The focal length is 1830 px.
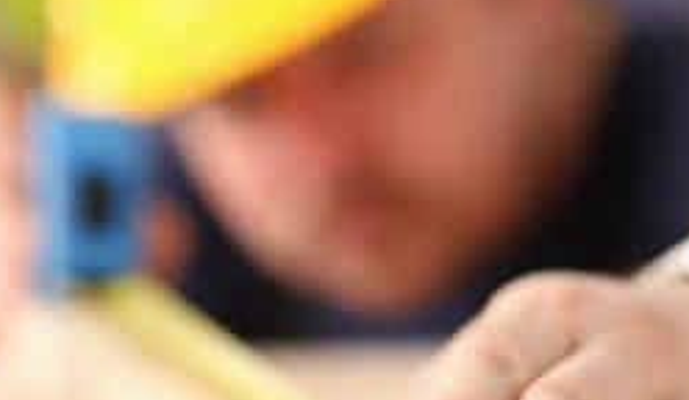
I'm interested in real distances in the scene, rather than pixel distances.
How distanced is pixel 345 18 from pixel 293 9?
0.07 metres

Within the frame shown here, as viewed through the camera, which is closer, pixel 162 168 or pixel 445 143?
pixel 445 143

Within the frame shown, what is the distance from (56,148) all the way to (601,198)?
0.46 m

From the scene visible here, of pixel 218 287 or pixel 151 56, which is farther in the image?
pixel 218 287

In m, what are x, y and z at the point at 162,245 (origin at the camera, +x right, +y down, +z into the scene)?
(-0.14, 0.03, 1.37)

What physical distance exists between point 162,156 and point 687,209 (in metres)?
0.49

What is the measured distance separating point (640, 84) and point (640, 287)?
2.47ft

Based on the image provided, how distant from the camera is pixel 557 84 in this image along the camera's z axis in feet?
4.44

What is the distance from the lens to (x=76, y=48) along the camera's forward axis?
1.24m

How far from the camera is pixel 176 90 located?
1.14 m

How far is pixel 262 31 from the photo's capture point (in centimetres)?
109

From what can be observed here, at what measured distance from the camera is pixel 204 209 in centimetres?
151

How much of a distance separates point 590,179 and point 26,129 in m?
0.41

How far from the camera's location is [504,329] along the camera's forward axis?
0.56 metres

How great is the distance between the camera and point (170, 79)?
112 cm

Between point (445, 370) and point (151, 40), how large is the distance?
612mm

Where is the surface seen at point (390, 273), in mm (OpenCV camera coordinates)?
(32, 52, 1281)

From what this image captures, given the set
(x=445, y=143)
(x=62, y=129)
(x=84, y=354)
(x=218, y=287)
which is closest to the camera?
(x=84, y=354)

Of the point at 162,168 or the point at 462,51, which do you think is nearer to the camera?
the point at 462,51

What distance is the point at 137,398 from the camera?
2.41ft

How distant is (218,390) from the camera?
2.31 feet

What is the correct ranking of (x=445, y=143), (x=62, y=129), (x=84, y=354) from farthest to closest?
(x=445, y=143), (x=62, y=129), (x=84, y=354)

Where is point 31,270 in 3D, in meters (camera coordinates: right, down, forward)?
(-0.19, 0.04, 1.10)
